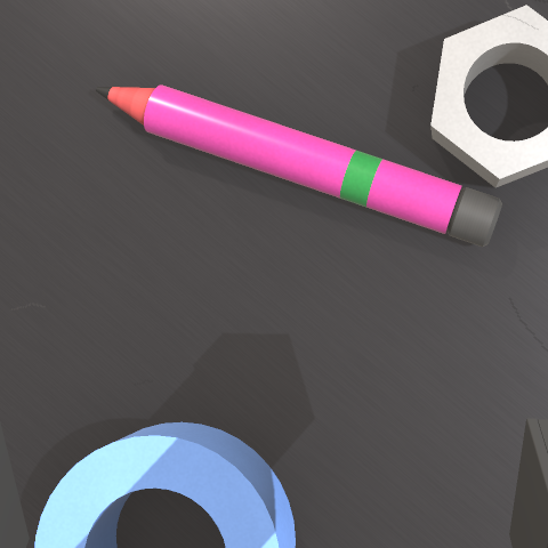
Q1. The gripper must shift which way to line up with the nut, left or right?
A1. Right.

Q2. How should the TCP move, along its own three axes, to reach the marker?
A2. Right: 0.4cm; up: 0.2cm; forward: 9.6cm.

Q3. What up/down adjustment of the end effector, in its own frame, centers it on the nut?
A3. Up: 2.5cm.

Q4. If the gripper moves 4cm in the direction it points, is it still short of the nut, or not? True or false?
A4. True.

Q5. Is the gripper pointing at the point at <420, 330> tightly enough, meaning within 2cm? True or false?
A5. False.

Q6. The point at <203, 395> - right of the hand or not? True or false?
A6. False.

